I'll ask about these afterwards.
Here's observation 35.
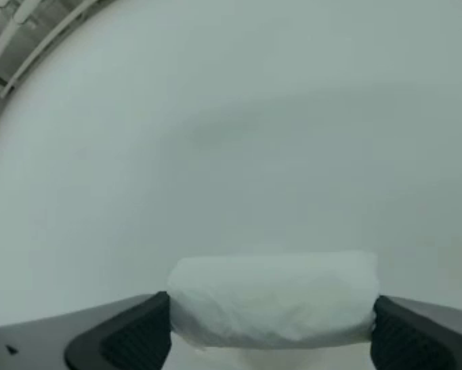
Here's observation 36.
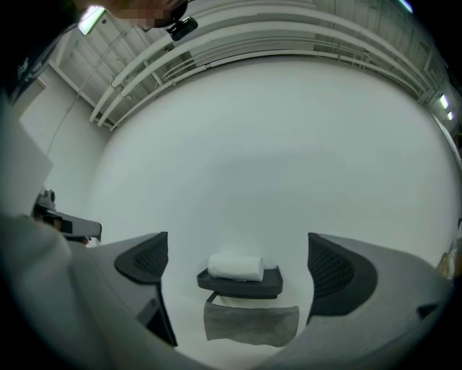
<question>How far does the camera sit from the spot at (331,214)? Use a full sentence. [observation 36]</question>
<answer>The spot at (331,214) lies at roughly 8.9 in from the camera.</answer>
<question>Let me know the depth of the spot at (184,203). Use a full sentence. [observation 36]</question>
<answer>The camera depth at the spot at (184,203) is 13.7 in.</answer>
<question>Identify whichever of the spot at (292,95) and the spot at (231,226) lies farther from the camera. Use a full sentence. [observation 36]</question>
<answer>Of the spot at (292,95) and the spot at (231,226), the camera is farther from the spot at (292,95).</answer>
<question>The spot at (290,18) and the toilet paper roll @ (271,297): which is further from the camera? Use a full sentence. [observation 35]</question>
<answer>Of the spot at (290,18) and the toilet paper roll @ (271,297), the more remote from the camera is the spot at (290,18).</answer>
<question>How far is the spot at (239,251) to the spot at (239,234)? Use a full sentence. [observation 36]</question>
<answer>Measured in 3D, the distance from the spot at (239,251) to the spot at (239,234) is 1.8 in.</answer>
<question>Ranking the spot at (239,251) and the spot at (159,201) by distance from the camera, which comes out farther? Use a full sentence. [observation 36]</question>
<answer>Between the spot at (239,251) and the spot at (159,201), the more distant from the lens is the spot at (159,201).</answer>
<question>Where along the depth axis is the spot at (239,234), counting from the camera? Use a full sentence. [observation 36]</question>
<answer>The picture puts the spot at (239,234) at a depth of 10.7 in.</answer>
